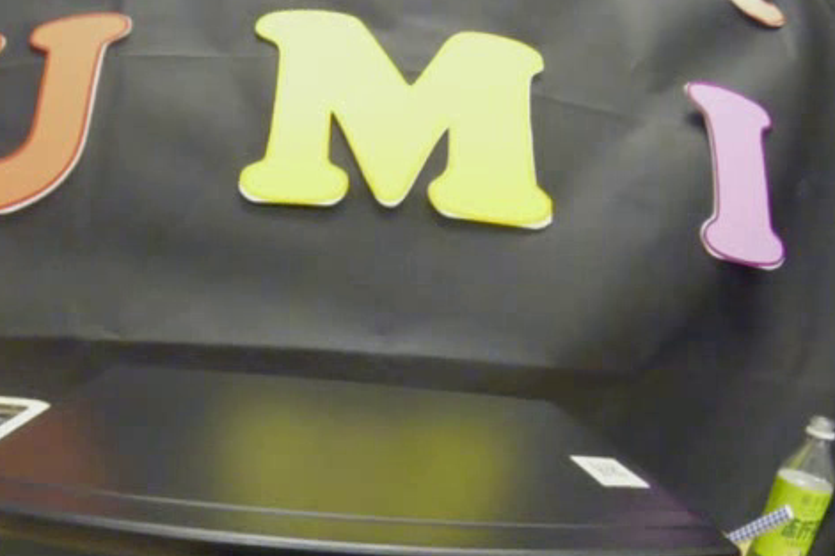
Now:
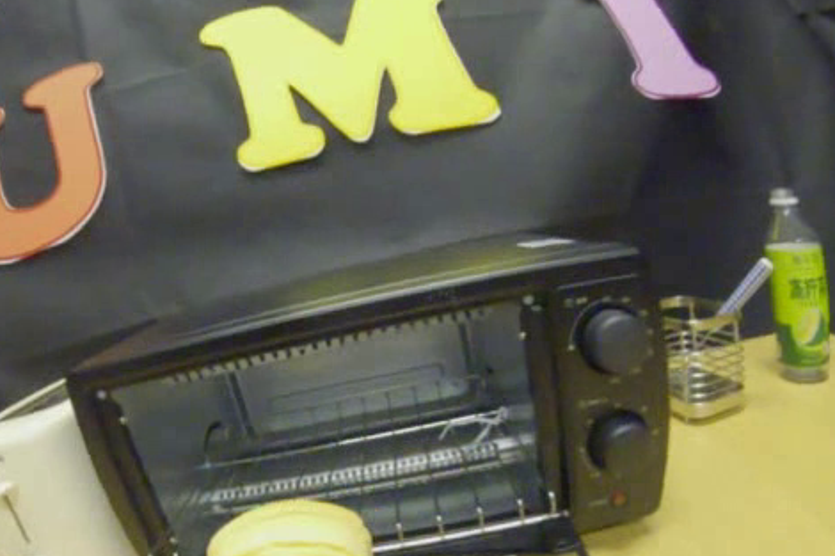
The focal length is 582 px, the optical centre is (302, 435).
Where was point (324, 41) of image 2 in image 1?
[393, 75]
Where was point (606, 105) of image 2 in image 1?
[664, 249]
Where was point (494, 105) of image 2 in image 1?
[548, 211]
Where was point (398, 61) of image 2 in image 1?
[465, 126]
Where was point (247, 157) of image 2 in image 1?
[251, 181]
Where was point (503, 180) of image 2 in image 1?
[522, 299]
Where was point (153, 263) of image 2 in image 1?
[94, 272]
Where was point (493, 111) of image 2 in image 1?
[543, 217]
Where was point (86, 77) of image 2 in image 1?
[110, 30]
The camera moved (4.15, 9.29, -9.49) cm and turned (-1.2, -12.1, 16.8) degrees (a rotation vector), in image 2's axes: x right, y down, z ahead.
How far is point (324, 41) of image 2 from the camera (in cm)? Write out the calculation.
Same point in image 1: (393, 75)
Lens distortion: too large to triangulate
Estimated depth ≈ 58.5 cm
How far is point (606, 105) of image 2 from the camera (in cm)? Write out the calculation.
Same point in image 1: (664, 249)
Lens distortion: too large to triangulate
Estimated depth ≈ 54.0 cm
